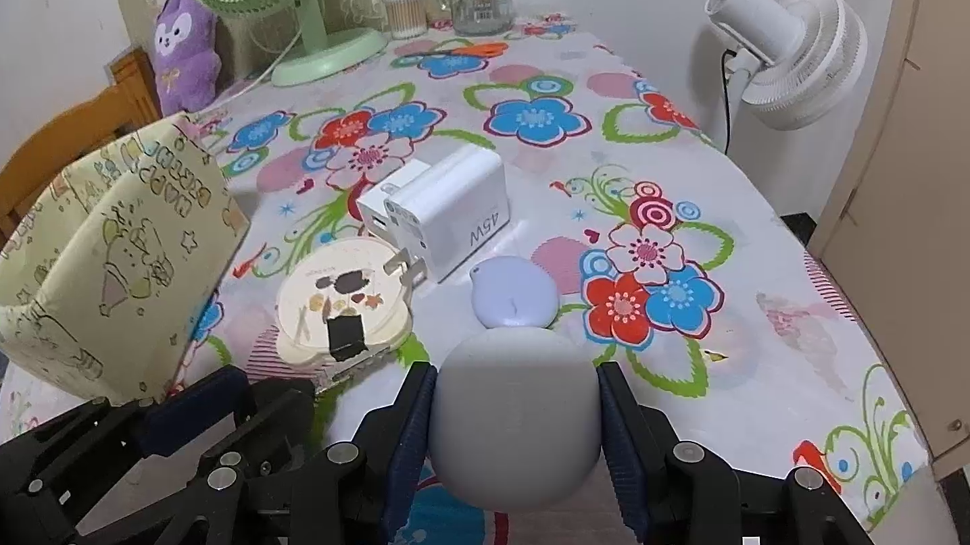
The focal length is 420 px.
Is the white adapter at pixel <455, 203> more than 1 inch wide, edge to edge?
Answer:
yes
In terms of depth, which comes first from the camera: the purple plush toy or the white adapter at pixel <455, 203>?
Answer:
the white adapter
